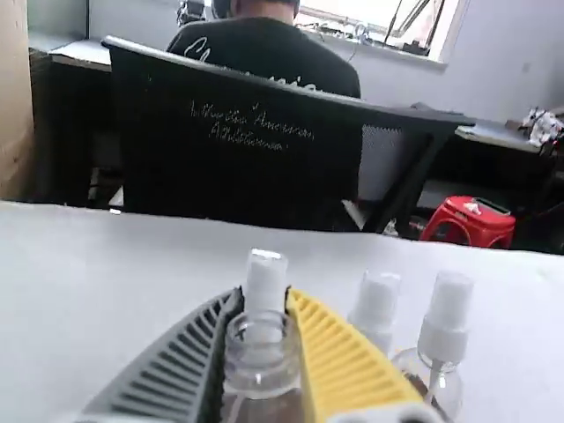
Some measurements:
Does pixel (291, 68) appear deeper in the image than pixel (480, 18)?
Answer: No.
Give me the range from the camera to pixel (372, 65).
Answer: 2.11 m.
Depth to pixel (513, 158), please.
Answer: 2.05 m.
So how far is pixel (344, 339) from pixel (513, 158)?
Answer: 2.29 m.
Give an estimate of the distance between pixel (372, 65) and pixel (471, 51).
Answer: 0.56 m.
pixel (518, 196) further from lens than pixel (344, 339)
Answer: Yes.
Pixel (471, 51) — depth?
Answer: 2.17 m.
